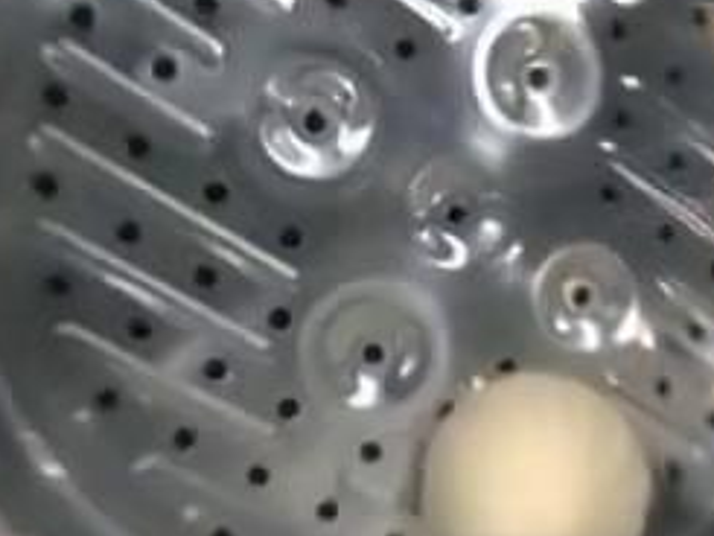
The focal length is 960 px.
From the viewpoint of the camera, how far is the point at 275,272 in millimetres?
300

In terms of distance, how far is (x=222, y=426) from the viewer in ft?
0.980

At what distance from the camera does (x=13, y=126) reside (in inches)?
11.37

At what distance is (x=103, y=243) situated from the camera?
0.970ft

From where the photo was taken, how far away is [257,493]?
0.300 meters

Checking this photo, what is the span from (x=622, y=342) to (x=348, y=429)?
0.093 meters

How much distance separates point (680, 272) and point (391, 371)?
10.2 centimetres

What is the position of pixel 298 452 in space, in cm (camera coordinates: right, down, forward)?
(-1.7, 5.7, 30.1)

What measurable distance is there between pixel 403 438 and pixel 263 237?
0.074 meters

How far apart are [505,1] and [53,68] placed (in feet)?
0.426

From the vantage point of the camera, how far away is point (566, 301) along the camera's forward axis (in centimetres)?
30.8

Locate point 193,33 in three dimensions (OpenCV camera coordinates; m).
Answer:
(-0.043, -0.065, 0.296)

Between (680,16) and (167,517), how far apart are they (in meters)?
0.225

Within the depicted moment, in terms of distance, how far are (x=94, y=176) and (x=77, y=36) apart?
3.7cm

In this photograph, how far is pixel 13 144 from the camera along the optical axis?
0.289 m

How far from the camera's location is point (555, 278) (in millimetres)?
307

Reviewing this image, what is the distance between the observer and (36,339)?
11.46 inches

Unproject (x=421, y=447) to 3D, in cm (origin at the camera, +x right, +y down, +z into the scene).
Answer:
(2.0, 5.7, 30.4)
